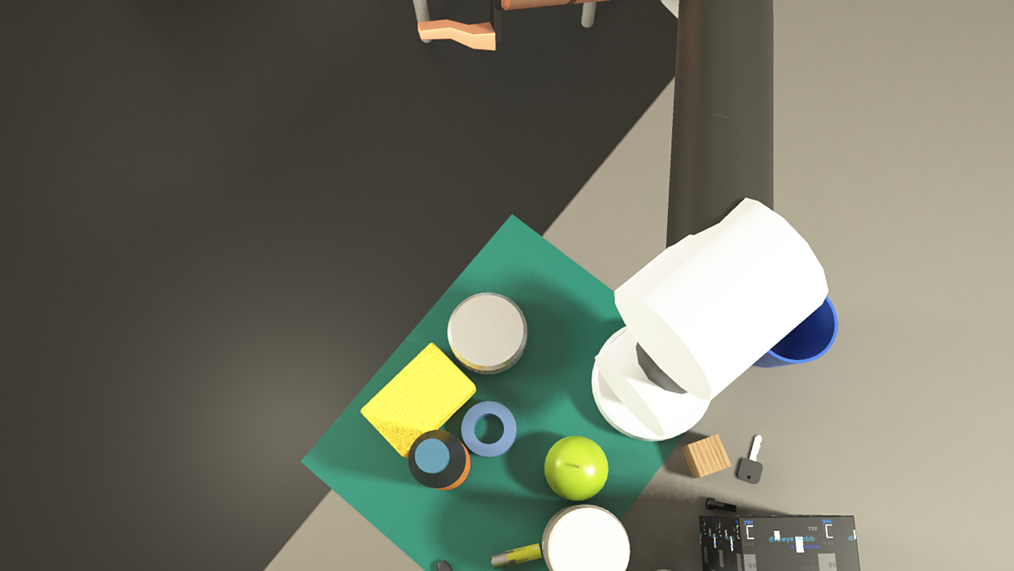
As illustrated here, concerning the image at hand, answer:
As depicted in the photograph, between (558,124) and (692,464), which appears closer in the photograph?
(692,464)

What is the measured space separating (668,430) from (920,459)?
0.323 meters

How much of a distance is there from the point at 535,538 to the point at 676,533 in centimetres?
14.5

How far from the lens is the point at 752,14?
612mm

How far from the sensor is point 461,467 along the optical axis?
0.777 metres

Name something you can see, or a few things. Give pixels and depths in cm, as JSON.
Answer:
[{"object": "bottle", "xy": [439, 460], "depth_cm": 73.9}, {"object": "cube", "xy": [706, 456], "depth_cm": 84.6}]

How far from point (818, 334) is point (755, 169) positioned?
337 millimetres

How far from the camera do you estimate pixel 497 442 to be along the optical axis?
867 millimetres

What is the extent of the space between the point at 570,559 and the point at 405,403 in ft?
0.767

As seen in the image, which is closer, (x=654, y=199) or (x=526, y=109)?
(x=654, y=199)

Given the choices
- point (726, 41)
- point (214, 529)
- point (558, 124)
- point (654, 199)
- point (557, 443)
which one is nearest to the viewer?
point (726, 41)

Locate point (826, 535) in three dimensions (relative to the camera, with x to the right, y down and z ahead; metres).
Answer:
(0.268, 0.209, 0.697)

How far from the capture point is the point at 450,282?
1801 millimetres

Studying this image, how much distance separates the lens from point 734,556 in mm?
723

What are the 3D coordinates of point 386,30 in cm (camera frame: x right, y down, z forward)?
(-28.5, -60.4, 196.5)

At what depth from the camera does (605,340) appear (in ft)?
2.994

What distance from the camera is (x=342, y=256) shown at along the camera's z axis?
1821mm

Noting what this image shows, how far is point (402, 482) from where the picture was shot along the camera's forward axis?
0.877 m
